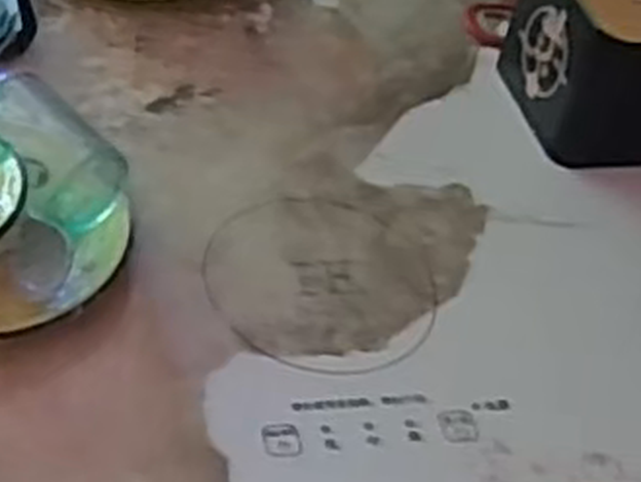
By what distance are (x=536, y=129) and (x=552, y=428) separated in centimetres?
21.1

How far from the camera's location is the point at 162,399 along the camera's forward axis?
0.485m

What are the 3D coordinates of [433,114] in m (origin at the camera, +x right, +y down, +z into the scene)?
(0.063, -0.073, 0.670)

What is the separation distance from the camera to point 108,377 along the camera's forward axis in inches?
19.16

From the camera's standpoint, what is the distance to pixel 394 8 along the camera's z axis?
745 mm

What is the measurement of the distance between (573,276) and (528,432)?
4.25 inches

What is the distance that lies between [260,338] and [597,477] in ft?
0.517

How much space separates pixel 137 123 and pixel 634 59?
0.863 feet

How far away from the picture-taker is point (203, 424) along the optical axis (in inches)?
18.93

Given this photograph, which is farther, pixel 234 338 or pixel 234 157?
pixel 234 157

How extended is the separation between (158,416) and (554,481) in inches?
6.76

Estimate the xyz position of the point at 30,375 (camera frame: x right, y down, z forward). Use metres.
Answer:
(-0.129, 0.060, 0.481)

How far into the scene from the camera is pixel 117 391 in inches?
19.00

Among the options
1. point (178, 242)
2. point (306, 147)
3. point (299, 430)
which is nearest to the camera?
point (299, 430)

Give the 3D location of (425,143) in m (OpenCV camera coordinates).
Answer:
(0.057, -0.055, 0.650)

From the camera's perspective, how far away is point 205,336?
518 millimetres

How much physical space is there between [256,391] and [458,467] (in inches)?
3.66

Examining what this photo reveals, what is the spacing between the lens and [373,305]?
550 millimetres

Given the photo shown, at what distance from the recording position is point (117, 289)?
1.734 ft

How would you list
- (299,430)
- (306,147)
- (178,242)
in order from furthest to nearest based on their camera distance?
1. (306,147)
2. (178,242)
3. (299,430)

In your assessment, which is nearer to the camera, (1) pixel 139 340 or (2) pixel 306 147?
(1) pixel 139 340

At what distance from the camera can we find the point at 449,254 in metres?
0.585

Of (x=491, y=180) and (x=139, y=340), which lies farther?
(x=491, y=180)
